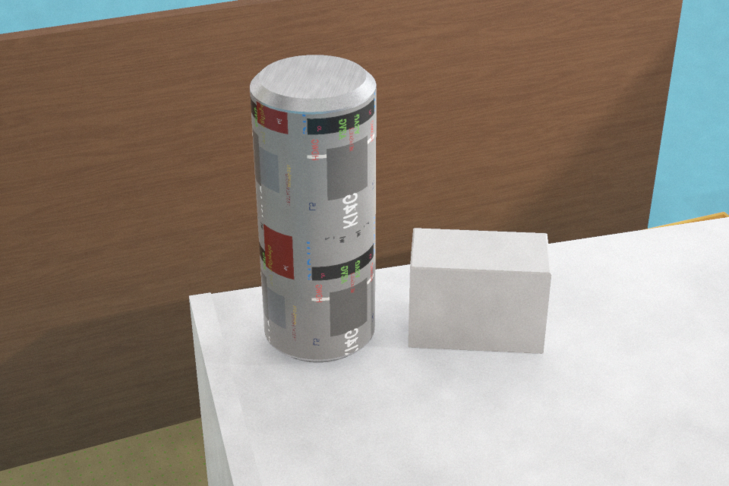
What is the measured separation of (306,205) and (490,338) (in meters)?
0.115

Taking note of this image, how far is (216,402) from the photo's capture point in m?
0.499

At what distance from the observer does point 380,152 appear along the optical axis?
1.427 m

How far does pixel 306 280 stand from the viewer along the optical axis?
0.494 metres

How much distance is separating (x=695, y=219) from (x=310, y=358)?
965 millimetres

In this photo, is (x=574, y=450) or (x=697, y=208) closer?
(x=574, y=450)

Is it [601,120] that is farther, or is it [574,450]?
[601,120]

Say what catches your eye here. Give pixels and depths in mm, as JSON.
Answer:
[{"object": "block", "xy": [478, 290], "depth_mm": 512}]

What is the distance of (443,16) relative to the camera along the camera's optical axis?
136.4 cm

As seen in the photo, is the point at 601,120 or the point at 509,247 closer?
the point at 509,247

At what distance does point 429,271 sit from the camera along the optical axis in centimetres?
50.9

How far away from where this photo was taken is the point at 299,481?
18.03 inches

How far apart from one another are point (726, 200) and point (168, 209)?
6.508 ft

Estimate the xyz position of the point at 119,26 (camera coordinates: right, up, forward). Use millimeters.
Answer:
(-263, 233, 1211)

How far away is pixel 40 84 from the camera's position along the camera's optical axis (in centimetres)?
120.9

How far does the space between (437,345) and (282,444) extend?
0.312 feet

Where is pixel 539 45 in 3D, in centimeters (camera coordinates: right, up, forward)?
(22.4, 25.2, 144.2)

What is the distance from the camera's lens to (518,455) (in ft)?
1.544
